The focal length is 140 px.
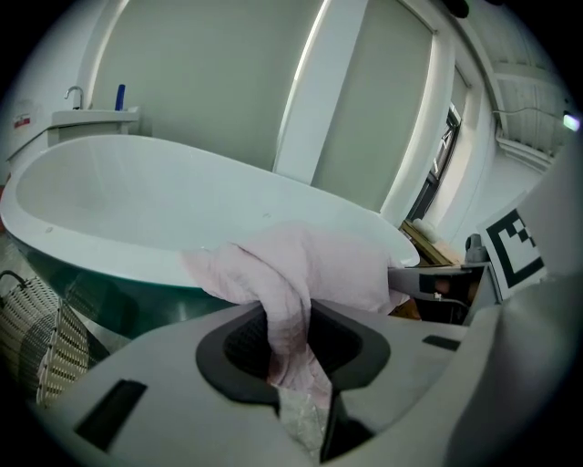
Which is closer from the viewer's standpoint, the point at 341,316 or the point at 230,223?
the point at 341,316

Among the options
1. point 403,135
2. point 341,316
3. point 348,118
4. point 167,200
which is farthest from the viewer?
point 403,135

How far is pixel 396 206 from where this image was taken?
966 millimetres

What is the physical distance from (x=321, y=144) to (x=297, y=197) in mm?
306

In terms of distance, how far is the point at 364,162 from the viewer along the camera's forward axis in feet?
2.83

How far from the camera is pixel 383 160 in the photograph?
86.0cm

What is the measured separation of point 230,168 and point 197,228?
0.33m

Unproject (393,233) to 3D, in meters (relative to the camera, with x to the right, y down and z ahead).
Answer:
(0.492, 0.000, 0.566)

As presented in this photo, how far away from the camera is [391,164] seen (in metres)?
0.89

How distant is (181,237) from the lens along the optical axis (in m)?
0.58

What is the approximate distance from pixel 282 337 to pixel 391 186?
1354 millimetres

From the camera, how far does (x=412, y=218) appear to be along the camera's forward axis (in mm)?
1436

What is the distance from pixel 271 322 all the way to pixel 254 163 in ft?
2.82

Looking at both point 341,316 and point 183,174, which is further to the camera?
point 183,174

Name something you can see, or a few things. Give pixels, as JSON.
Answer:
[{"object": "bottle", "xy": [119, 95]}]

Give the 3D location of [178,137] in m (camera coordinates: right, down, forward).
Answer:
(-0.655, -0.564, 0.576)

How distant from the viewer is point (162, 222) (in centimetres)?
51.5

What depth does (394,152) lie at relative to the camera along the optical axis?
833 mm
